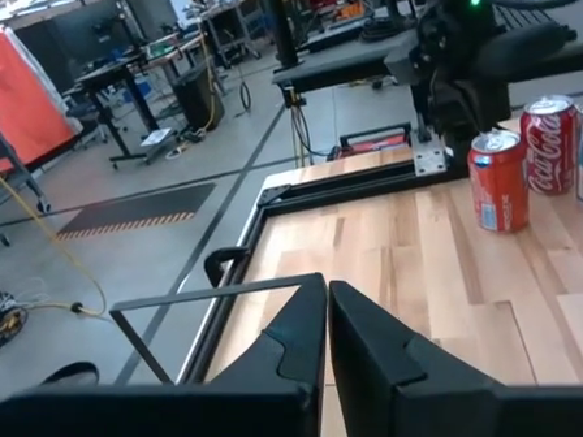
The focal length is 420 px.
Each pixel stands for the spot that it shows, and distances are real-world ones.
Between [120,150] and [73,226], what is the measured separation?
1.711 meters

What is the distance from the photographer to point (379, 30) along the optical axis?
110.3 centimetres

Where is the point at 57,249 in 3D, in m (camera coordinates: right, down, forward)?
(-1.866, 0.245, 3.327)

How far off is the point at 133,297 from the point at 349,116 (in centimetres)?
212.2

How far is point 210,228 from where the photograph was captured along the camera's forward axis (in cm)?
277.9

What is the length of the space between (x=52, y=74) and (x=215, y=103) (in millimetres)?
2064

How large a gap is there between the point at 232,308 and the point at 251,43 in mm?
6448

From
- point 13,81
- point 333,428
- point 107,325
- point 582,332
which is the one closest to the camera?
point 333,428

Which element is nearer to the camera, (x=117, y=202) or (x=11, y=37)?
(x=117, y=202)

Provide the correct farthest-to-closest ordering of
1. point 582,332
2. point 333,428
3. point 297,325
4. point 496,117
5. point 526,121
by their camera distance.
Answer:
point 526,121
point 496,117
point 582,332
point 333,428
point 297,325

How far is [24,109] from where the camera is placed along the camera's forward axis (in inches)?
192.63

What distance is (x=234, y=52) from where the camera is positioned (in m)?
6.264

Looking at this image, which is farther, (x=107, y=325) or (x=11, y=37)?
(x=11, y=37)

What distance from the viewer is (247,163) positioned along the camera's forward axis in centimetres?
355.2

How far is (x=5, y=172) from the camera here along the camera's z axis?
413.6cm

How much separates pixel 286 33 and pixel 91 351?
5.961ft

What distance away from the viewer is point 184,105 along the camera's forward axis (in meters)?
4.717

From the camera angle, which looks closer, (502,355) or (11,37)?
(502,355)

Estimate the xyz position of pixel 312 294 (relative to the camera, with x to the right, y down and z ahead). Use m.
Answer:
(0.005, 0.017, 0.095)

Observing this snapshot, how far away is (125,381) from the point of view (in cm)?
183.7

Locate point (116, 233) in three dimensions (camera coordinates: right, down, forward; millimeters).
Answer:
(-1341, 115, 3208)

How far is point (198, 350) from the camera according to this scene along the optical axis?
0.541 m
